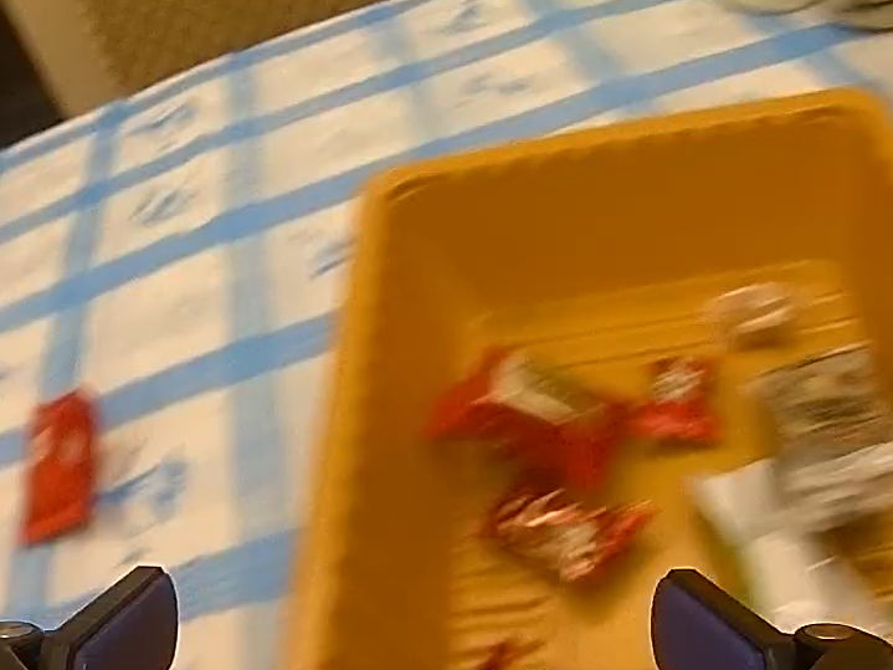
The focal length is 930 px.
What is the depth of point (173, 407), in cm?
41.8
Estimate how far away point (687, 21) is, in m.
0.543
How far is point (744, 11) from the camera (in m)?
0.532
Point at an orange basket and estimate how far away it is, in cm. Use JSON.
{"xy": [579, 249], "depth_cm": 37.5}
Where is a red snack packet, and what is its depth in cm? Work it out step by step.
Location: (558, 429)
Endpoints: (454, 386), (616, 443)
Apparent span = √((616 − 454)² + (443 − 386)²) = 172 px
Real span ≈ 6.0 cm
Distance = focal length × real span / apparent span = 930 × 6.0 / 172 = 32.4 cm
